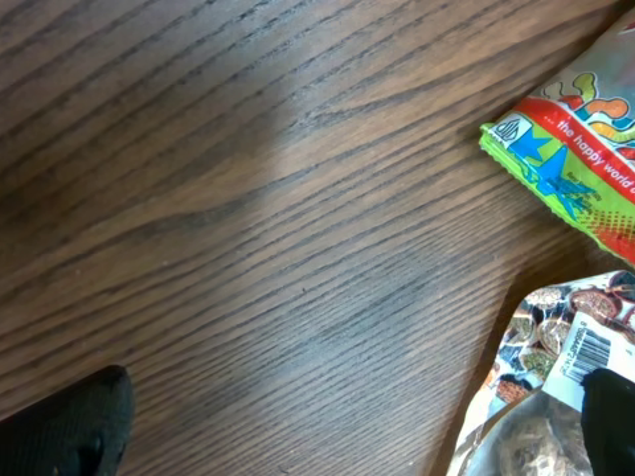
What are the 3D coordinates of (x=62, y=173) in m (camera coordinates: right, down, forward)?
(-0.074, -0.019, 0.131)

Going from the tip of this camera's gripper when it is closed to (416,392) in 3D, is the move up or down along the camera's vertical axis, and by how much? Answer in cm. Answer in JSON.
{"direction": "down", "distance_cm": 3.4}

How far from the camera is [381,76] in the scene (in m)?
0.140

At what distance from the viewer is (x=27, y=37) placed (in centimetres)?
11.9

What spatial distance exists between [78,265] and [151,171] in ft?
0.124

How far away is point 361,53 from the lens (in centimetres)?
13.7

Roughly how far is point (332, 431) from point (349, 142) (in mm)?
121

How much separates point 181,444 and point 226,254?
0.260 ft

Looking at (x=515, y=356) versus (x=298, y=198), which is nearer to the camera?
(x=298, y=198)

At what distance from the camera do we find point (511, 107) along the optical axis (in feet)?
0.501

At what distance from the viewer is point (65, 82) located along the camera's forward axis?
12.4cm

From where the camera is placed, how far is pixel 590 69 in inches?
5.19

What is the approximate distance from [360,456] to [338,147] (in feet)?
0.450

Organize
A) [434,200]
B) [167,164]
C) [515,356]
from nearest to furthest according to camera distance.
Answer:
[167,164] < [434,200] < [515,356]

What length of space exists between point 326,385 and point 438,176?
9.4cm

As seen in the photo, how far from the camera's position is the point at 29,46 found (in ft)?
0.394

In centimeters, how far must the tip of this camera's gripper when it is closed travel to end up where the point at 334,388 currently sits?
8.5

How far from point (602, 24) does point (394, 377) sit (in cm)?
15.9

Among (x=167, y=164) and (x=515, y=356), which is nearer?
(x=167, y=164)

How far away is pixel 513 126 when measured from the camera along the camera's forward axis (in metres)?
0.140

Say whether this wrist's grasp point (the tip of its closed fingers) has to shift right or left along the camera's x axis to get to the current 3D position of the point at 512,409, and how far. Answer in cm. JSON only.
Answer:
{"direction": "right", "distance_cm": 3.3}

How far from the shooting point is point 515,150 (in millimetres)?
146

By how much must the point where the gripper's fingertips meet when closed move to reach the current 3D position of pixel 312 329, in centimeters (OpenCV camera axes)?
(-0.9, 0.1, 7.0)

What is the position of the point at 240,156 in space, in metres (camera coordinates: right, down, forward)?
(-0.024, -0.026, 0.140)

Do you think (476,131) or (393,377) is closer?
(476,131)

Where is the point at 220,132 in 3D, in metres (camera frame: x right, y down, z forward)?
(-0.030, -0.033, 0.136)

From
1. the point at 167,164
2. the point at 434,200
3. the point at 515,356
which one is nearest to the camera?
the point at 167,164
